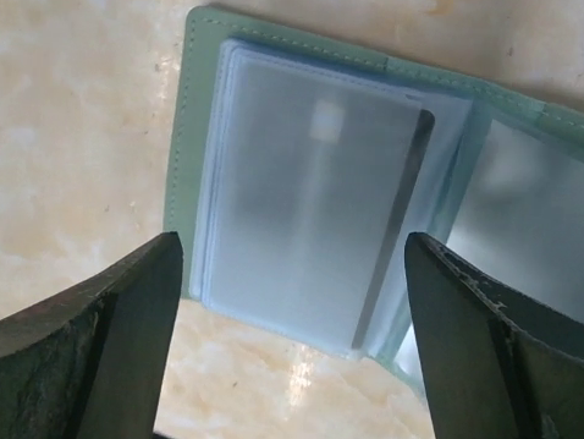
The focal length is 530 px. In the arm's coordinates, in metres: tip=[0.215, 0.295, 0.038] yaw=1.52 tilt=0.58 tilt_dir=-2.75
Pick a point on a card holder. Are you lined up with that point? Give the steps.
Card holder: pixel (347, 147)
Going straight down, the gripper lands at: (304, 224)
Error right in the image ≈ 0.013 m
Error up in the image ≈ 0.026 m
Image right, in the arm's axes = (cos(yaw), sin(yaw)) = (cos(1.52), sin(1.52)) = (0.051, 0.999)
Image up, in the arm's axes = (-sin(yaw), cos(yaw)) = (-0.999, 0.051)
Move = error right × image right + error up × image up = 0.013 × (0.051, 0.999) + 0.026 × (-0.999, 0.051) = (-0.025, 0.014) m
New position = tip + move = (0.215, 0.295) + (-0.025, 0.014) = (0.190, 0.309) m
Distance to move = √((-0.025)² + 0.014²) = 0.029 m
Lined up (within 0.02 m)? 0.029 ≥ 0.02, so no
